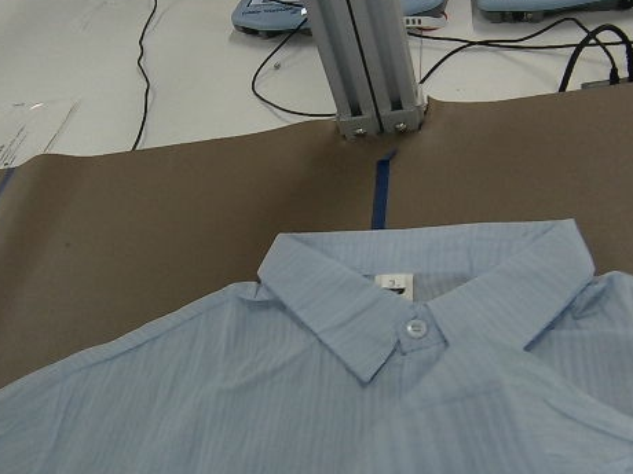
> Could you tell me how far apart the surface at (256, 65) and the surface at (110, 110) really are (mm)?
Roughly 208 millimeters.
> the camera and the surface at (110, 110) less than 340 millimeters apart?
nope
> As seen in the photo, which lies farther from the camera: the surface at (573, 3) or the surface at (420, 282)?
My answer is the surface at (573, 3).
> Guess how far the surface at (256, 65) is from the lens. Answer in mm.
I'd estimate 818 millimeters.
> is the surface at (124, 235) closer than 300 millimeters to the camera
nope
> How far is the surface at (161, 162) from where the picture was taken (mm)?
Estimated at 563 millimeters.
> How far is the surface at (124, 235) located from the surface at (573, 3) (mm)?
Best guess: 522 millimeters.
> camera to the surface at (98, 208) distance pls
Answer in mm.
Around 545 millimeters.
